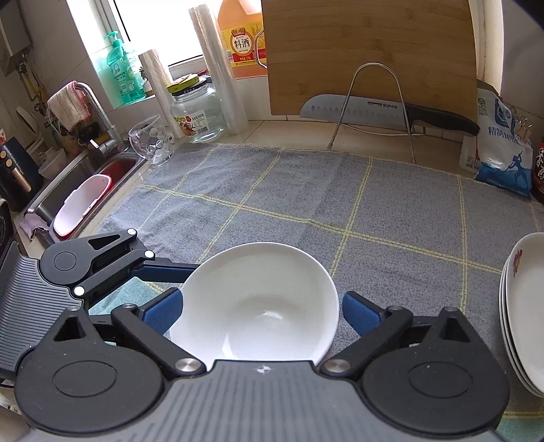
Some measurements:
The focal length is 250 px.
1. The white top bowl located at (x=258, y=299) and the grey checked cloth located at (x=289, y=190): distance? No need to be exact.
roughly 22 cm
2. The spot at pixel (x=234, y=262) and the spot at pixel (x=339, y=48): which one is nearer to the camera?
the spot at pixel (x=234, y=262)
3. Tell me which of the grey checked cloth located at (x=289, y=190) and the white top bowl located at (x=258, y=299) is more distant from the lens.
the grey checked cloth
4. Estimate the real-world distance between the spot at pixel (x=339, y=48) and the spot at pixel (x=127, y=190). No need to be exact.
roughly 49 cm
5. I'd like the distance from the camera to the spot at pixel (x=434, y=128). No need to be exact.
roughly 30 cm
6. Which has the larger depth value, the spot at pixel (x=186, y=22) or the spot at pixel (x=342, y=190)?
the spot at pixel (x=186, y=22)
7. Can you tell if the spot at pixel (x=127, y=190) is closer to the camera than the spot at pixel (x=445, y=180)?
no
